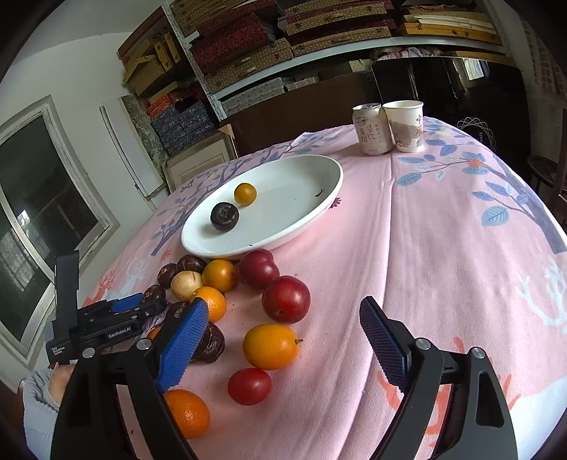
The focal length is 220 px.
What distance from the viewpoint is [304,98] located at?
0.957m

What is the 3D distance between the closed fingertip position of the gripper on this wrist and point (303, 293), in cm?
3.6

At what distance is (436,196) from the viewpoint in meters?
0.204

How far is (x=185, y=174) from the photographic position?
1.350m

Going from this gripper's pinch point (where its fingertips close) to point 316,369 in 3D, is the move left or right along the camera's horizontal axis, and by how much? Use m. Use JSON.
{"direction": "right", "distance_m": 0.021}

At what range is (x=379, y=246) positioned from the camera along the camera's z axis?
196 mm

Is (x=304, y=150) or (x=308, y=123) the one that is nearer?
(x=304, y=150)

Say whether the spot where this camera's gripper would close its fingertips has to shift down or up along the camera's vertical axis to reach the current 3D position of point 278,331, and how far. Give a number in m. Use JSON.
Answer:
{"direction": "down", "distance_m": 0.026}

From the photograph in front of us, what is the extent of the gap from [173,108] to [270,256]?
159.0 centimetres

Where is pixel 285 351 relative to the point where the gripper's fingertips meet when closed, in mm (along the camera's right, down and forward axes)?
(-1, 37, 3)

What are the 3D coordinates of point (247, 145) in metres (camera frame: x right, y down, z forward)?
(-0.221, -0.568, 1.189)

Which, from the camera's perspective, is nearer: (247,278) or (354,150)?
(247,278)

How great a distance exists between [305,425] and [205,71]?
1.392 metres

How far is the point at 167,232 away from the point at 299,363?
41.8 cm

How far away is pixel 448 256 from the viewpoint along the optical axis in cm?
14.8

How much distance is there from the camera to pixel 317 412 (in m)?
0.107

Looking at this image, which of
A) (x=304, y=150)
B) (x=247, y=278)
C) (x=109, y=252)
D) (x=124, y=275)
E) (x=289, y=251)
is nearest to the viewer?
(x=247, y=278)

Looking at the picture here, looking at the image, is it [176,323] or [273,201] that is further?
[273,201]

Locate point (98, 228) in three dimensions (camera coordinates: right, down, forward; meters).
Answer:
(-1.225, -0.088, 1.046)

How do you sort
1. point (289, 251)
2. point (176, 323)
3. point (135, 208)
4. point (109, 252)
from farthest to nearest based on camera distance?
1. point (135, 208)
2. point (109, 252)
3. point (289, 251)
4. point (176, 323)

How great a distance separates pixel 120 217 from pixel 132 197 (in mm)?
173

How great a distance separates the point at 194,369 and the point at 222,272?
0.104m

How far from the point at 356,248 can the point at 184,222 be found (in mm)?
377

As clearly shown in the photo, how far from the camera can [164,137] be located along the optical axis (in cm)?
135.2

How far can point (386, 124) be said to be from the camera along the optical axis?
0.308 m

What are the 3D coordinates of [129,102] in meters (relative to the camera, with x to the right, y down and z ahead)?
(-1.156, -1.035, 1.059)

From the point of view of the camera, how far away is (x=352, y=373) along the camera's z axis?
0.121 meters
